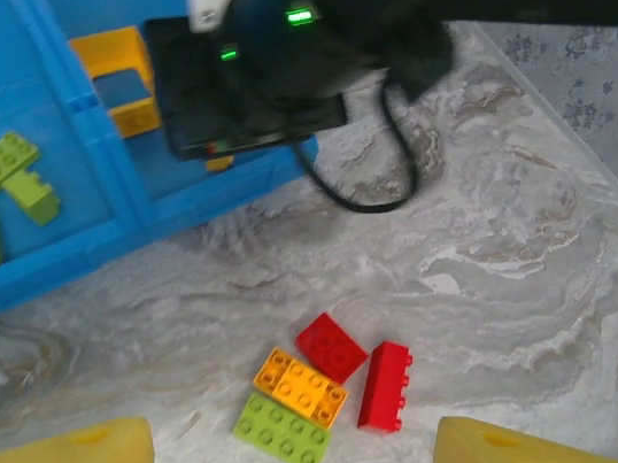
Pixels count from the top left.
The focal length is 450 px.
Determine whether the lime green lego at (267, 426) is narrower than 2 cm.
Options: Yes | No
No
